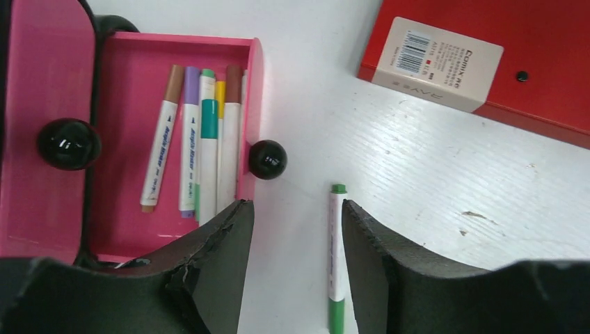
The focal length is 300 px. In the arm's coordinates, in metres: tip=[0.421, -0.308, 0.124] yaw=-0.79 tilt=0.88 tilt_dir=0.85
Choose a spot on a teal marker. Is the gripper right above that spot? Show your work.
Teal marker: at (337, 291)
Going straight down, the gripper lands at: (307, 192)
Error right in the image: about 0.026 m
Error up in the image: about -0.082 m
Image right, in the arm's axes = (cos(yaw), sin(yaw)) = (cos(-0.79), sin(-0.79)) = (0.704, -0.710)
Image up, in the arm's axes = (-sin(yaw), cos(yaw)) = (0.710, 0.704)
Move = error right * image right + error up * image up = 0.026 * (0.704, -0.710) + (-0.082) * (0.710, 0.704) = (-0.040, -0.076) m
Target = tip + move = (0.421, -0.308) + (-0.040, -0.076) = (0.381, -0.384) m
Length of the move = sqrt((-0.040)^2 + (-0.076)^2) = 0.086 m
Lined up (within 0.02 m)? 0.086 >= 0.02, so no
